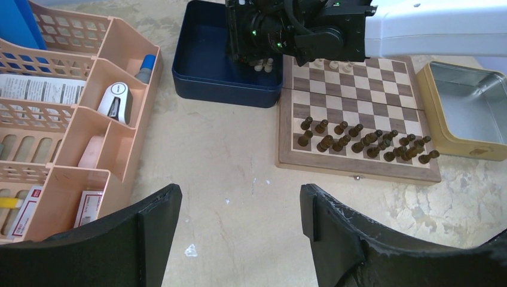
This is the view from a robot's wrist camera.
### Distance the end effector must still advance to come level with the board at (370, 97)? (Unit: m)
About 0.32 m along the axis.

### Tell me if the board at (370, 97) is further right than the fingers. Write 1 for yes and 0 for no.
1

